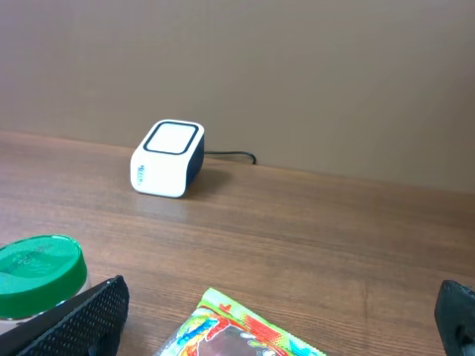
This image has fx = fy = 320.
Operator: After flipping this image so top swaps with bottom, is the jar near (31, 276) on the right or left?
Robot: Left.
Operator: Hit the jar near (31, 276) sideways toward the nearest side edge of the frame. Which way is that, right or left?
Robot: Left.
